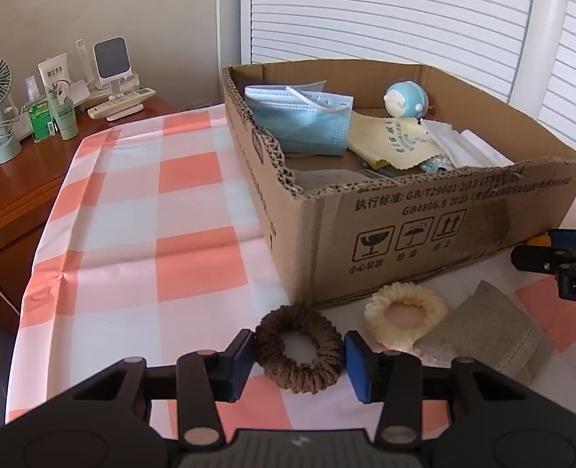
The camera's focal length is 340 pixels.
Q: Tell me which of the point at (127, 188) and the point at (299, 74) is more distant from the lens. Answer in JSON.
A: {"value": "point at (299, 74)"}
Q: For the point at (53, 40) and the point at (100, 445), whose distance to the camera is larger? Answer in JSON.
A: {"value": "point at (53, 40)"}
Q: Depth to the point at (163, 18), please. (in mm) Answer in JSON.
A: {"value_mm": 709}
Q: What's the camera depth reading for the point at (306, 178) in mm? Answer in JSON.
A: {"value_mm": 216}
